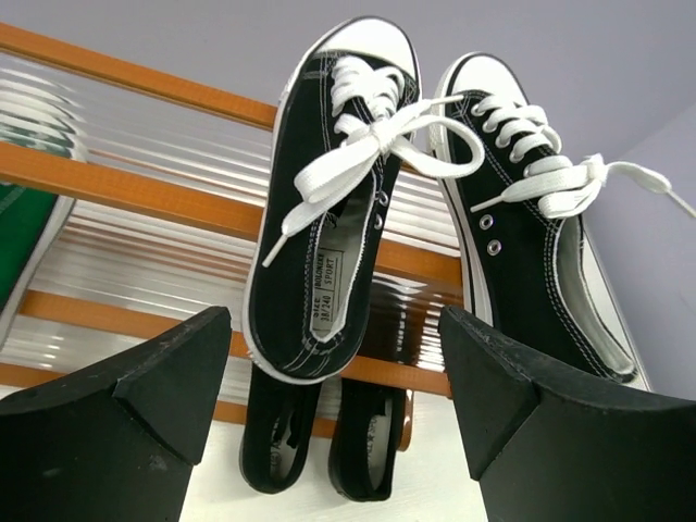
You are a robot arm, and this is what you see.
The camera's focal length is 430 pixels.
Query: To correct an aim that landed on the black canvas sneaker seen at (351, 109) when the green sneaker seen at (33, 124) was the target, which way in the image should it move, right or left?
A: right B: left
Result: B
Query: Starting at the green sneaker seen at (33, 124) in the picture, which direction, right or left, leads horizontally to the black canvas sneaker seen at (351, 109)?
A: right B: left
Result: A
